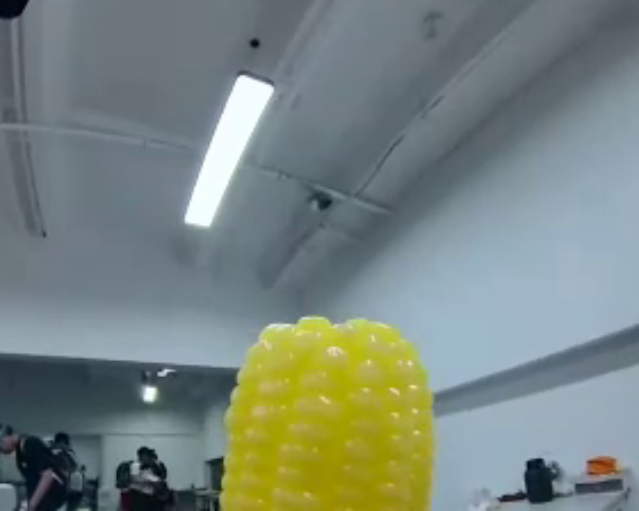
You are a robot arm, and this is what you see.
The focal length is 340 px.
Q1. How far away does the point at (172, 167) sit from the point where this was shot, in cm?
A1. It's 283.6 centimeters away.

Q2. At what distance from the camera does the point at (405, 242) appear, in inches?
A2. It's about 108.7 inches away.

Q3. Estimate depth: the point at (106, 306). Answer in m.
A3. That's 3.086 meters.

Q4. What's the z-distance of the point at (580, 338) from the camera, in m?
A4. Depth: 1.444 meters.

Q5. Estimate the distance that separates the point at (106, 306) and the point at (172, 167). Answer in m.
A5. Estimated: 1.489 meters.

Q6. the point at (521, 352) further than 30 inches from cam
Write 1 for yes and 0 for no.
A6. 1

